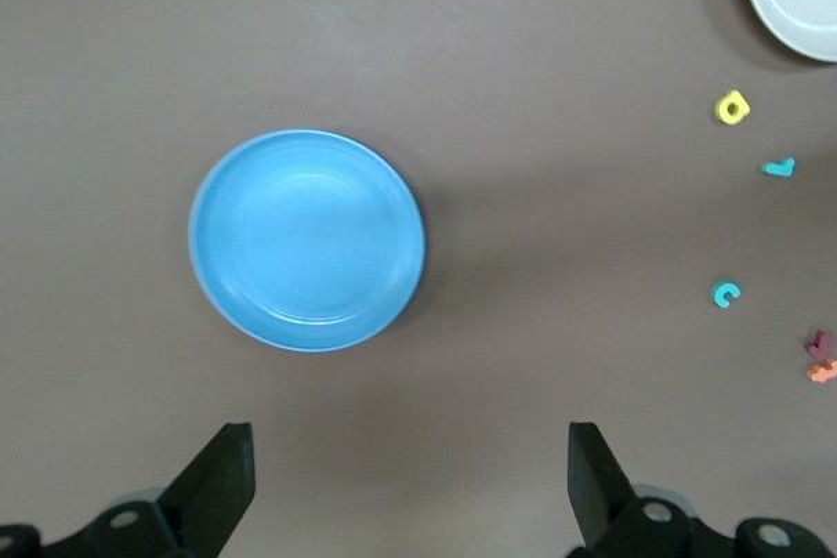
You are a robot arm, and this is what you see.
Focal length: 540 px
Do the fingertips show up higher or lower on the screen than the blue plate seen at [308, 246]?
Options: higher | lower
lower
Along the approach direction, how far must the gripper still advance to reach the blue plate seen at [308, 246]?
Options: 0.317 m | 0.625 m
0.317 m
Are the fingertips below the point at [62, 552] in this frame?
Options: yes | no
no
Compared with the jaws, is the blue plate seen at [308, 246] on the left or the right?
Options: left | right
left
